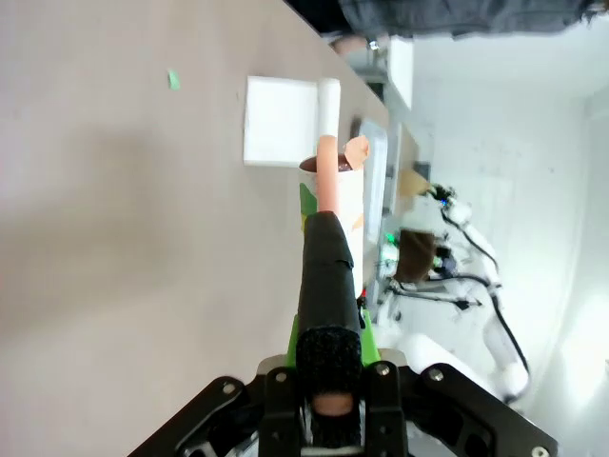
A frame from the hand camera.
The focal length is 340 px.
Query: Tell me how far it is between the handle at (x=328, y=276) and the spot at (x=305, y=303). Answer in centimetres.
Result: 1.7 centimeters
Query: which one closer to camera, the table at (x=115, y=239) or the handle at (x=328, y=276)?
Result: The handle
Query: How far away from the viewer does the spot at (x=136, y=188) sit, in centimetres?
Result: 25.7 centimeters
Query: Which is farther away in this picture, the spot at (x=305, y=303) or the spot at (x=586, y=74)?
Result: The spot at (x=586, y=74)
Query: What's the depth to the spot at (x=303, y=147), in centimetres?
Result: 40.5 centimeters
